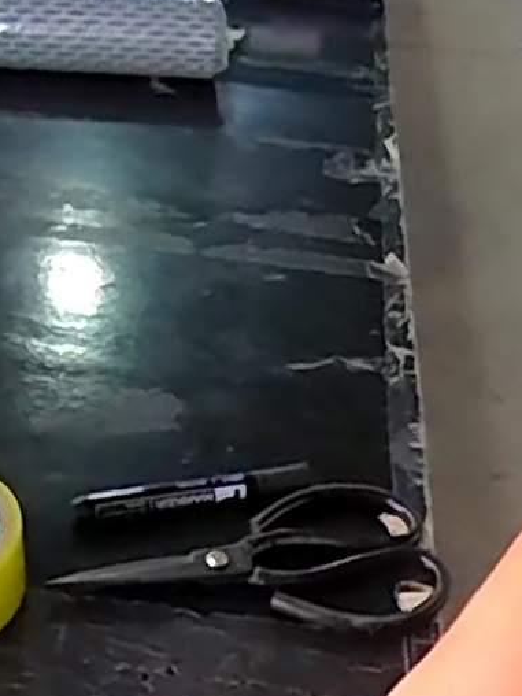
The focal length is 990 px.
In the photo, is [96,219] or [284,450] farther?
[96,219]

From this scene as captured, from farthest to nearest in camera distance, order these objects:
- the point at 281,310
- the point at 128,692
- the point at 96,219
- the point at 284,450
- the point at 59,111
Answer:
the point at 59,111 → the point at 96,219 → the point at 281,310 → the point at 284,450 → the point at 128,692

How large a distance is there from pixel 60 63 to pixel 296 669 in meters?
0.760

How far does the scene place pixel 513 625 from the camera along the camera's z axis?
14.99 inches

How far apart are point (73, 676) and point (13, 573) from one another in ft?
0.196

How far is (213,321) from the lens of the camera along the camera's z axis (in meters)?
0.731

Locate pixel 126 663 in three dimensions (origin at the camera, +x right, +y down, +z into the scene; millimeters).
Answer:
(-68, 159, 488)

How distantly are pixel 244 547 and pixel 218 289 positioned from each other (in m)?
0.268

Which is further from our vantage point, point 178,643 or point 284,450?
point 284,450

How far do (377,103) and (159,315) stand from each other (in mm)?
473

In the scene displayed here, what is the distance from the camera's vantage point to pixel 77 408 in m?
0.640

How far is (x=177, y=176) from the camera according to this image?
899 mm

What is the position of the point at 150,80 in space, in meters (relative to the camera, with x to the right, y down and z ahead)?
(-0.119, -0.284, 1.066)

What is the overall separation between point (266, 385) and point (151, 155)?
0.341 meters

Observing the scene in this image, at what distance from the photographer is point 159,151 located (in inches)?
36.82

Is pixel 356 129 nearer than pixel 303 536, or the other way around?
pixel 303 536

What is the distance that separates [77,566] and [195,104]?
2.073 feet

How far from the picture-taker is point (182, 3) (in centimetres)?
108.3

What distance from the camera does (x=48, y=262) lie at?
0.778 meters

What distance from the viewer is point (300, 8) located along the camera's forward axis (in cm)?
132.8

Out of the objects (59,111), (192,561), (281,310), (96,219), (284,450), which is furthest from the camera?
(59,111)

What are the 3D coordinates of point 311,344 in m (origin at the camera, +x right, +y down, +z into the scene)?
(0.036, -0.002, 0.723)

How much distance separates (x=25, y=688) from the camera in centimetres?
47.2
